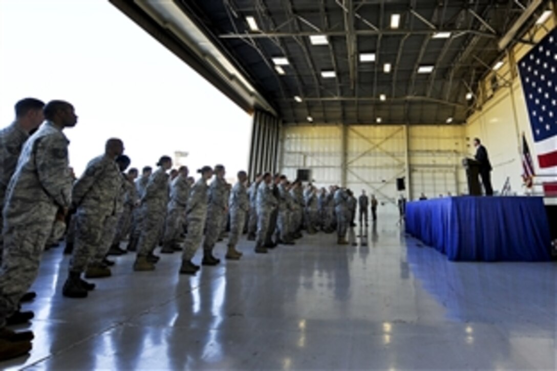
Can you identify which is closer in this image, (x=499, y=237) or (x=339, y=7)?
(x=499, y=237)

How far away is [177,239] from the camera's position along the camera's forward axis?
6352mm

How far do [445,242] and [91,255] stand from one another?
4744 mm

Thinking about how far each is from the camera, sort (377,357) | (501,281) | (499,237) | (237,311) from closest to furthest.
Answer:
(377,357)
(237,311)
(501,281)
(499,237)

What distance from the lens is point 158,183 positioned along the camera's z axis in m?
3.78

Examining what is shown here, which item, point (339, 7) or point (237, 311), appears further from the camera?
point (339, 7)

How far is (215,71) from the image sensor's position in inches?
438

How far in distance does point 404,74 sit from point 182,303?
12965 millimetres

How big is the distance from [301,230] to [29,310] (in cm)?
784

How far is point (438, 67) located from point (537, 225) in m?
9.62

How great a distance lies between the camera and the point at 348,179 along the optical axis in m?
17.0

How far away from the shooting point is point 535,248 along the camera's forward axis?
13.5 feet

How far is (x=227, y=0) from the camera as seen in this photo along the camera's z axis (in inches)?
310

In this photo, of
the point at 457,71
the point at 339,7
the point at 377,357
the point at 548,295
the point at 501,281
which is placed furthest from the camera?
the point at 457,71

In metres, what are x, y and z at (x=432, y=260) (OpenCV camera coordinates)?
(2.23, 1.08, 4.27)

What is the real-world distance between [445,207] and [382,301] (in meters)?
3.05

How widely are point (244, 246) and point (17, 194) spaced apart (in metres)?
4.53

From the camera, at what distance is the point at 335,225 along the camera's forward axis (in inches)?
413

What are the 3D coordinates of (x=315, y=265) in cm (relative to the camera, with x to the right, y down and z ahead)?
(48, 104, 384)

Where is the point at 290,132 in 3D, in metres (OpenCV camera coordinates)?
(0.74, -3.29, 18.22)

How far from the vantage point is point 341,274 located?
10.7ft

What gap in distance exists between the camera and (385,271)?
3393 mm

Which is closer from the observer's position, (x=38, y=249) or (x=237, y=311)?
(x=38, y=249)
